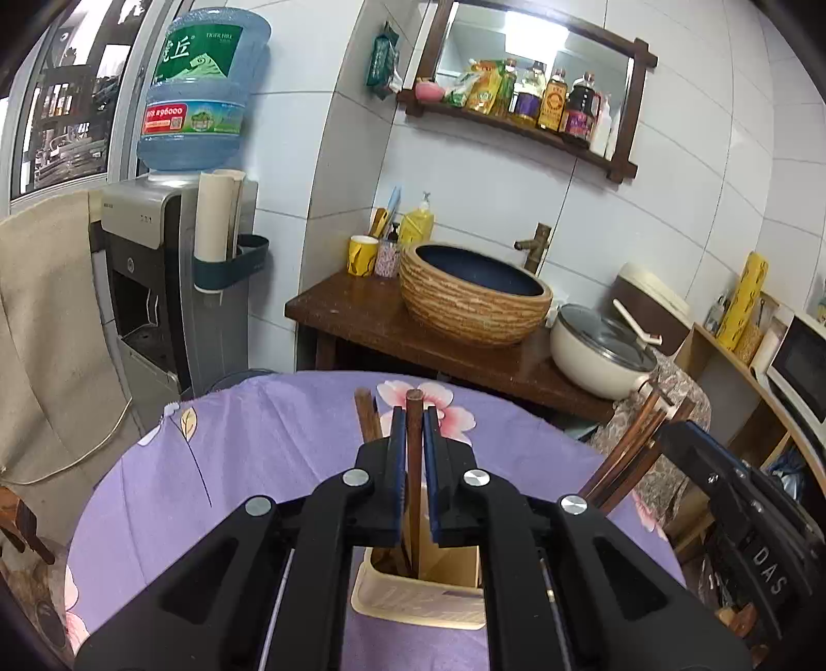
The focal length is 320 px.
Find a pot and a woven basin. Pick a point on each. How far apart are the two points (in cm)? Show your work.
Pot: pixel (606, 357), depth ≈ 55.6 cm
Woven basin: pixel (471, 297), depth ≈ 60.9 cm
Offset across the image ≈ 30.3 cm
Depth offset = 60.9 − 55.6 = 5.3 cm
Straight-line distance = √(offset across the image² + depth offset²) = √(30.3² + 5.3²) = 30.8 cm
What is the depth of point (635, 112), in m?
0.62
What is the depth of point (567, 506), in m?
0.06
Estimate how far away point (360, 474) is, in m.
0.08
